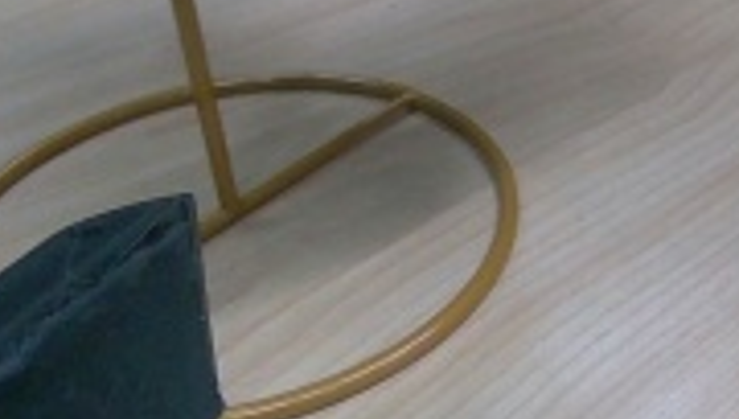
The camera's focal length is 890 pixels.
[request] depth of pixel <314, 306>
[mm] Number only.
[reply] 233
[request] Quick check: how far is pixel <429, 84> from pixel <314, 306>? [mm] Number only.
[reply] 118
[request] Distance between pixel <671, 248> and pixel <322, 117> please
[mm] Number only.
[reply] 131
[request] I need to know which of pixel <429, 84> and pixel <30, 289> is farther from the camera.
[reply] pixel <429, 84>
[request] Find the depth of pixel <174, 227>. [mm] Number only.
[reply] 87
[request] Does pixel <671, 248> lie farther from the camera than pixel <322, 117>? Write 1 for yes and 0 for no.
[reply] 0
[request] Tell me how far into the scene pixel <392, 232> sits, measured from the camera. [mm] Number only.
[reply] 253
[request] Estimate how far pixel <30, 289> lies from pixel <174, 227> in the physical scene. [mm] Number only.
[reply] 14
